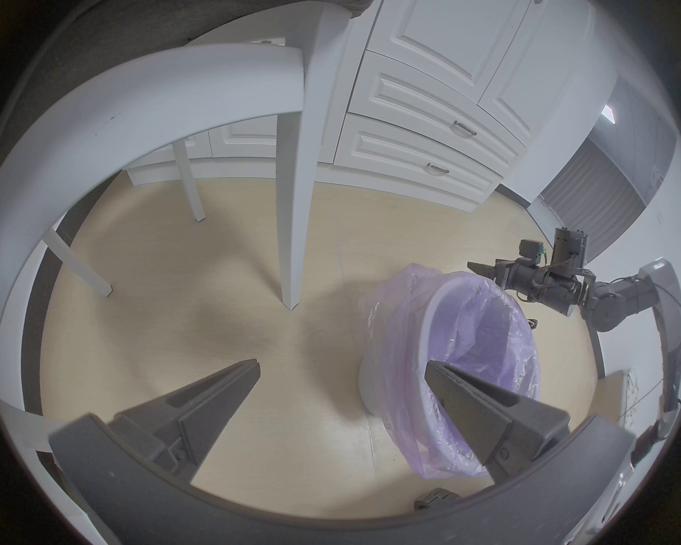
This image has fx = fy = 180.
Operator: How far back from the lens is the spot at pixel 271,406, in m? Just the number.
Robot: 0.273
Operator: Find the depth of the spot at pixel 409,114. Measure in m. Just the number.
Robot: 0.423
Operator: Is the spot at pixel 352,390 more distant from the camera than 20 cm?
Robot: Yes
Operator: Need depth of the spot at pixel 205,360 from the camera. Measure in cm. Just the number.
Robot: 28.0
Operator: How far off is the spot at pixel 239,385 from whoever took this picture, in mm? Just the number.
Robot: 73
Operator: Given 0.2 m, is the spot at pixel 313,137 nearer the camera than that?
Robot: Yes
